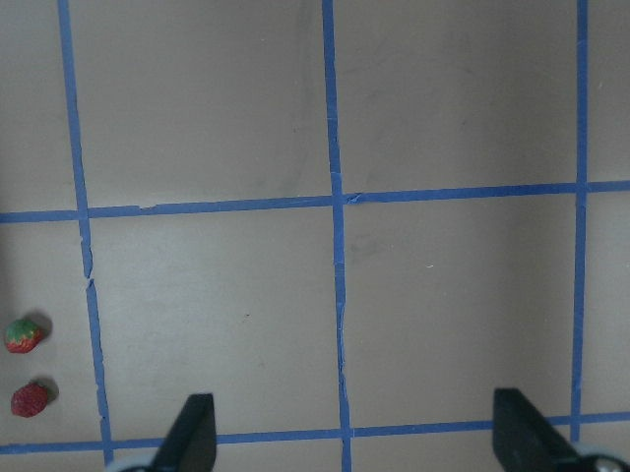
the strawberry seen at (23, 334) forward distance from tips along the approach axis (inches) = 10
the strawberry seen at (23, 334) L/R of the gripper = left
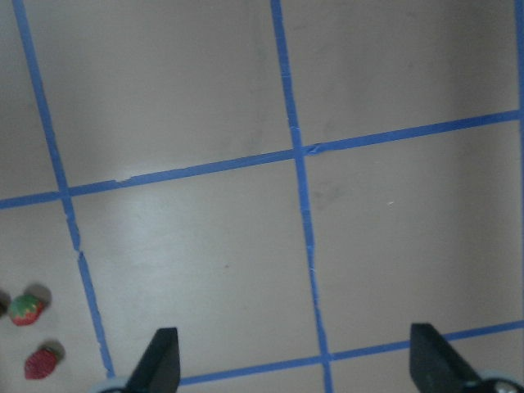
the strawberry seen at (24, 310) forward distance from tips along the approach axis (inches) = 9
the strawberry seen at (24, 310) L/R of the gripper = left
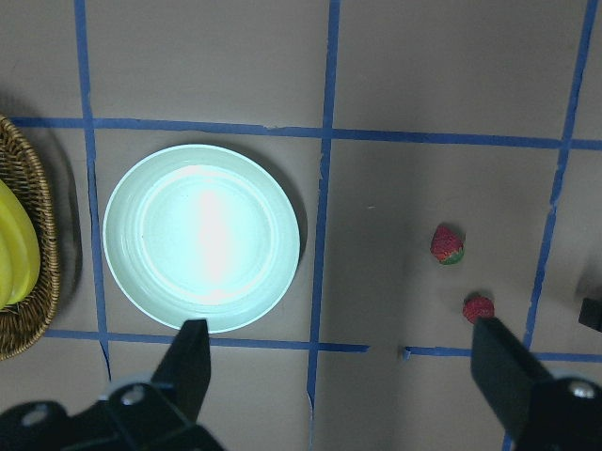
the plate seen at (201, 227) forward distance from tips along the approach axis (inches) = 12
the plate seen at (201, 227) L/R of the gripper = left
